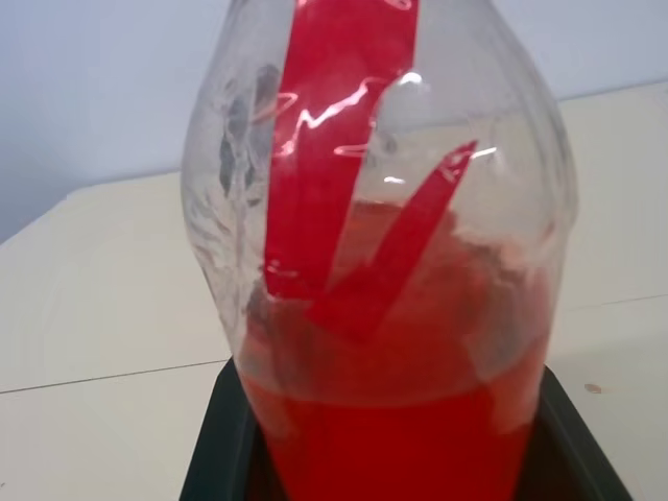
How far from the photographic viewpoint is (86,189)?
22.62 inches

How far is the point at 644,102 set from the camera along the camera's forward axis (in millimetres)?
432

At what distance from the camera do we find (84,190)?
1.893 ft

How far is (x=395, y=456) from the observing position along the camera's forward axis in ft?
0.213

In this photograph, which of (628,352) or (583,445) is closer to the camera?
(583,445)

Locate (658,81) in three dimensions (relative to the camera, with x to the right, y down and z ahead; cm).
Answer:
(39.4, -20.8, 49.2)

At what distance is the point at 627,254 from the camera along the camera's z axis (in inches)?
9.02

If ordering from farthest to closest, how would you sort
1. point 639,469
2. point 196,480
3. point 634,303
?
point 634,303 > point 639,469 > point 196,480

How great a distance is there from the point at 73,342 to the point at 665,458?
306 millimetres

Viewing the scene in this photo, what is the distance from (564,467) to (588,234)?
230 mm

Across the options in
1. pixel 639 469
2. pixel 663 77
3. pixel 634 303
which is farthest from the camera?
pixel 663 77

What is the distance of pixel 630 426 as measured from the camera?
0.482ft

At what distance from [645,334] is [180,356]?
23.0 cm

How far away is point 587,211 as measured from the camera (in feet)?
0.891

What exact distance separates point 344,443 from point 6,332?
325 millimetres

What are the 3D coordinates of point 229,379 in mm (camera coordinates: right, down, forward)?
(-19, 23, 75)

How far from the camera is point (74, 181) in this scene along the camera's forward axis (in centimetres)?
58.1

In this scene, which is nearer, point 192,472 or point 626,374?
point 192,472

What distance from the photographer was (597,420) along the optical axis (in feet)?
0.497

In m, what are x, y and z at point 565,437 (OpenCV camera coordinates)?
(0.037, 0.030, 0.065)

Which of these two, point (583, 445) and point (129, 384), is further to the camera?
point (129, 384)

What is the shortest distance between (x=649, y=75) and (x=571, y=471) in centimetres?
63.2
